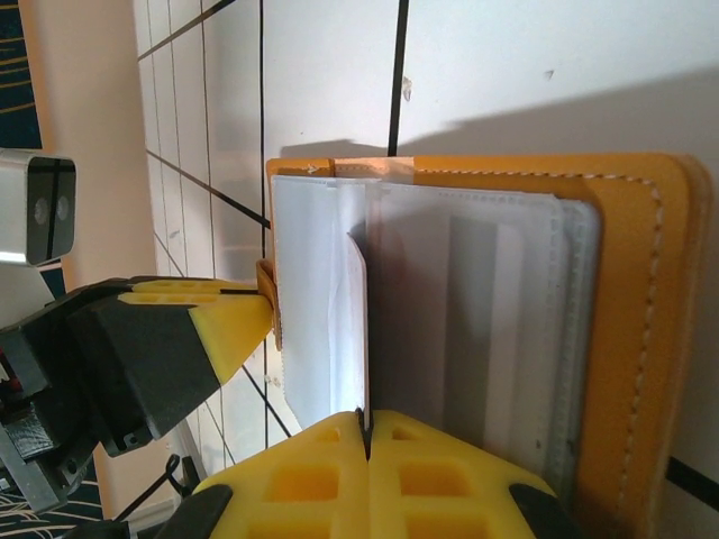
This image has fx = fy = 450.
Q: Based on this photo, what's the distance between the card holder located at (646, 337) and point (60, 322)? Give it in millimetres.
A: 191mm
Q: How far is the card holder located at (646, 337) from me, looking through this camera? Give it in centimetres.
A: 6.0cm
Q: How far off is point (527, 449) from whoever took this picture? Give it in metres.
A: 0.078m
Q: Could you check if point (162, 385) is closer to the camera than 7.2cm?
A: nope
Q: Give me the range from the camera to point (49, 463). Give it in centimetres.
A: 16.1cm
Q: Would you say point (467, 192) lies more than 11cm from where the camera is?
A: nope
